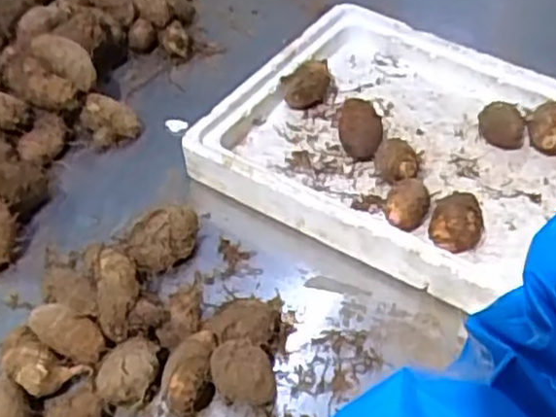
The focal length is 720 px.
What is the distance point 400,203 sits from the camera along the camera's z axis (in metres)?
0.604

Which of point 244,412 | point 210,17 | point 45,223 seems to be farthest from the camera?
point 210,17

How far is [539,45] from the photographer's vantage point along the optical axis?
0.945 metres

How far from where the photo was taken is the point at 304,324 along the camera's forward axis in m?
0.583

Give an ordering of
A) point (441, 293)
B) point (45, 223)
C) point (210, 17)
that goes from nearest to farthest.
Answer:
point (441, 293) < point (45, 223) < point (210, 17)

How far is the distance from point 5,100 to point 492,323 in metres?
0.491

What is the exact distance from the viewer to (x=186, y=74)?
31.35 inches

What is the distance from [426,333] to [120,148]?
0.347 m

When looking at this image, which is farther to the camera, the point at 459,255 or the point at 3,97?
the point at 3,97

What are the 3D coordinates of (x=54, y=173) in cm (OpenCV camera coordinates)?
(-20.5, -3.2, 68.6)

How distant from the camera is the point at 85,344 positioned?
53.9 centimetres

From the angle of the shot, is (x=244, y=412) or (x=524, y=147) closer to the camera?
(x=244, y=412)

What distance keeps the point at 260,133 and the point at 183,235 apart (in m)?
0.152

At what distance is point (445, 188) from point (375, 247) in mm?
113

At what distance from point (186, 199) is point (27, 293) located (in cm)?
16.1

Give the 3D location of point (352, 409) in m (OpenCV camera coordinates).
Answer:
(0.039, 0.106, 0.375)

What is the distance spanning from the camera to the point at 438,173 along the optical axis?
67.5 centimetres

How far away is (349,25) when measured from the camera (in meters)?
0.792

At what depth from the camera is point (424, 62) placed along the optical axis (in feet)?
2.539

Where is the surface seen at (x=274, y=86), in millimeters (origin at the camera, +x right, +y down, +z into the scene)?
(-3, -122, 724)

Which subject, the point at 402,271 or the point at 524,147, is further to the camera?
the point at 524,147

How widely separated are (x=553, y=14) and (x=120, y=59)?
58.4 cm

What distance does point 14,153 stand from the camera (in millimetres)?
663
